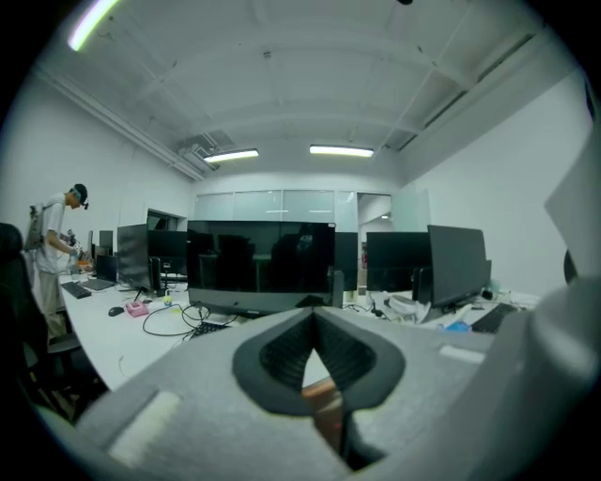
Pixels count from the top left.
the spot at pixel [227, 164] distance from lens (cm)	229.0
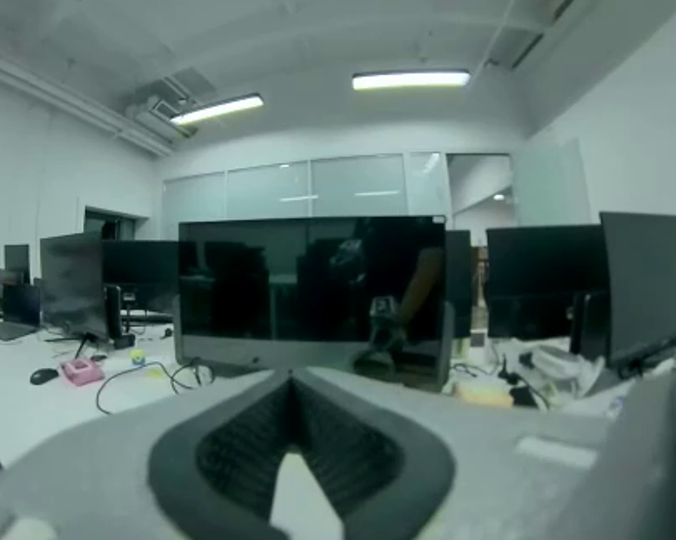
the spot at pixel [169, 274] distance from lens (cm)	84.3
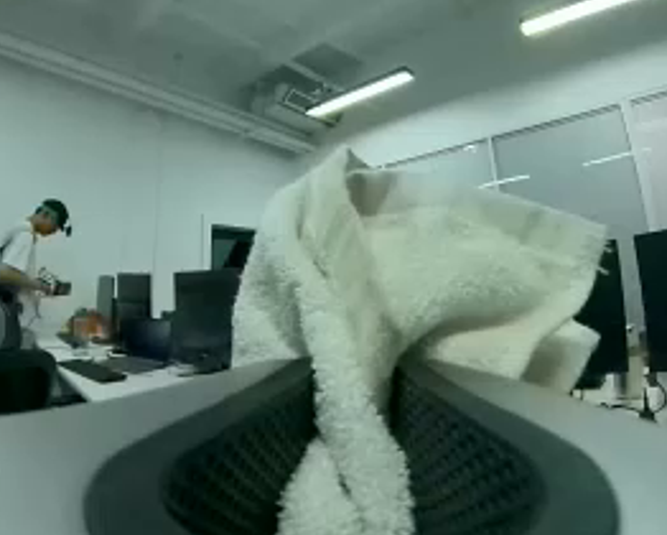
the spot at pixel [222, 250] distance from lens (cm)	332.6
